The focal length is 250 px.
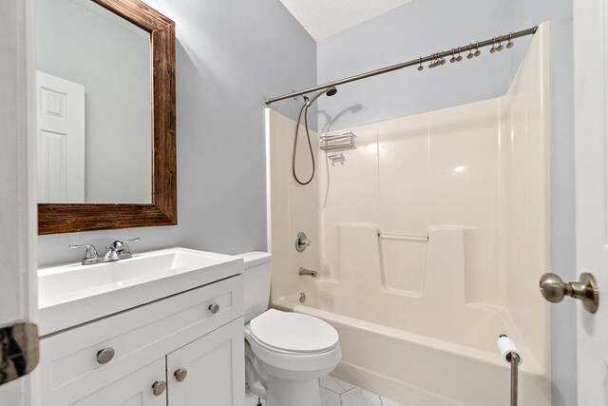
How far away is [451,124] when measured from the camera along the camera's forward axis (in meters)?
1.75

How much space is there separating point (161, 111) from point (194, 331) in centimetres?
91

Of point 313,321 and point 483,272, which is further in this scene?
point 483,272

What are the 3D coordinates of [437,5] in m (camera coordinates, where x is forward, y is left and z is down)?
(1.82, -0.98, -1.45)

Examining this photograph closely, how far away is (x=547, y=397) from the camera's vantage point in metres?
0.96

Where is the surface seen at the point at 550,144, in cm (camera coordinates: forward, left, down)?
(94, -93, -22)

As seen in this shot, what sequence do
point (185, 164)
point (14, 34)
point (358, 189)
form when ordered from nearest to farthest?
point (14, 34)
point (185, 164)
point (358, 189)

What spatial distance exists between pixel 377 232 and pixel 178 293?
1.58 metres

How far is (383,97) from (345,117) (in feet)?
1.13

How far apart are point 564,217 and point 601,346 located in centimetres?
62

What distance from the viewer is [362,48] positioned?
2117 mm

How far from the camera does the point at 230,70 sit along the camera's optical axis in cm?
146

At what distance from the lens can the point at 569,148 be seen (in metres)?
0.82

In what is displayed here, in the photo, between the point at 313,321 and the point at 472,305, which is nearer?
the point at 313,321

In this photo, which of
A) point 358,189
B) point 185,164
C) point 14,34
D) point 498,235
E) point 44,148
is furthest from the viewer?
point 358,189

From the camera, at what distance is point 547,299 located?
445mm

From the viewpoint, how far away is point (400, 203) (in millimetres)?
1917

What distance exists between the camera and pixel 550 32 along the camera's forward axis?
944 millimetres

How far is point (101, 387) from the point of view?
57 cm

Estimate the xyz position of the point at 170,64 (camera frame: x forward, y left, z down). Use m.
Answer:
(1.13, 0.61, -0.63)

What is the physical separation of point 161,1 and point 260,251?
1.38 metres

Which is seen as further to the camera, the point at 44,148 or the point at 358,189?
the point at 358,189

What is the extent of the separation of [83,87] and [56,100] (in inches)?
4.2
